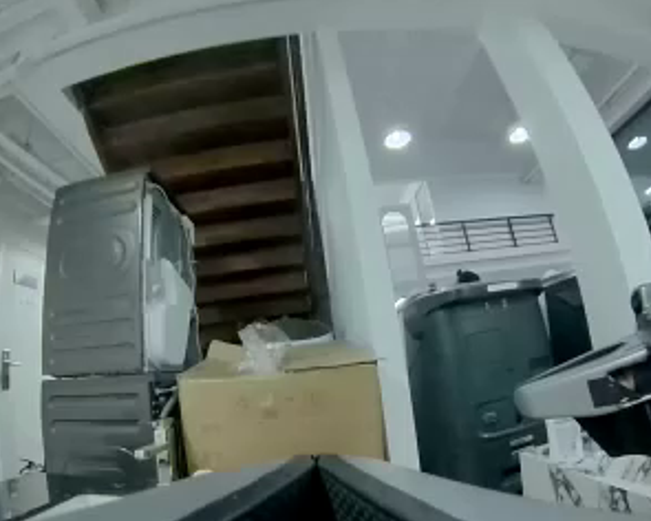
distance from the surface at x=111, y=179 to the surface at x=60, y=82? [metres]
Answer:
0.818 m.
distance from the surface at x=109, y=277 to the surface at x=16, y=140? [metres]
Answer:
1.631 m.
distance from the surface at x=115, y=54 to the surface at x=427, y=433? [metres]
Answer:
2.301 m.
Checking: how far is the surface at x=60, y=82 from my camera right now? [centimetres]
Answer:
141.3 cm.
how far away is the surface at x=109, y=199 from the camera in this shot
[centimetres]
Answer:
125.1 cm.
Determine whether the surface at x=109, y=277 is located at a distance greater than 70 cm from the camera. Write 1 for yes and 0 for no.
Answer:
1
